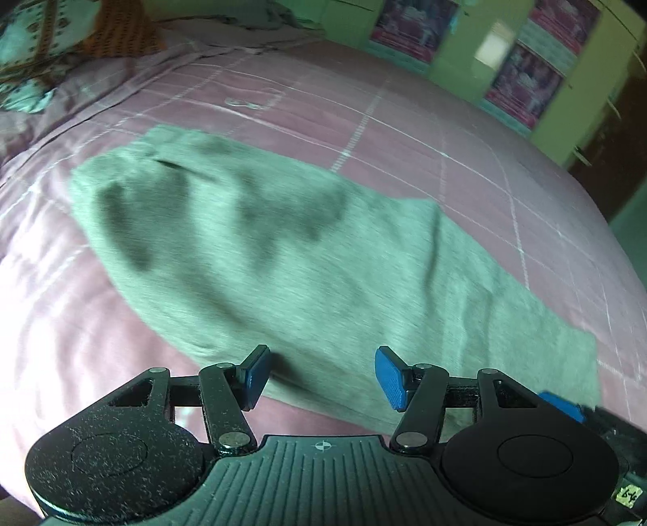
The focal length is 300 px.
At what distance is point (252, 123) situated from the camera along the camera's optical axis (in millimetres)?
371

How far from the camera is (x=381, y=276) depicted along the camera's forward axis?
26.0cm

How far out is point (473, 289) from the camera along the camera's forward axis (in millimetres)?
288

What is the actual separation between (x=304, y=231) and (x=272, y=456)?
0.713ft

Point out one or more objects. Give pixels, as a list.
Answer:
- pants [250, 242]

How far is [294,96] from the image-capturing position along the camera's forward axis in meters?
0.468

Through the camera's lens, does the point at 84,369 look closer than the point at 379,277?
Yes

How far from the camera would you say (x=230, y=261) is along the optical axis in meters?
0.213

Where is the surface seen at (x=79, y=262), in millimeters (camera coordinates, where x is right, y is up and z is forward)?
(-210, 12, 191)

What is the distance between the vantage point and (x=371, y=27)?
1269 millimetres

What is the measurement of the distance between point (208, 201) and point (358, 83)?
0.607 m

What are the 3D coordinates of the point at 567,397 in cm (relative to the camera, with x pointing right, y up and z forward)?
(27.4, -13.8, 23.9)

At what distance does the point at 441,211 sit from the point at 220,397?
1.094 ft

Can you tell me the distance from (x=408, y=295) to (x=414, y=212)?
11.4cm

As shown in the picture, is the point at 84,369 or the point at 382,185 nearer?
the point at 84,369

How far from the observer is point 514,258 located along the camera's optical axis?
1.219 feet

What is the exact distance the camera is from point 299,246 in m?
0.248

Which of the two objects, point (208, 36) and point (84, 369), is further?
point (208, 36)
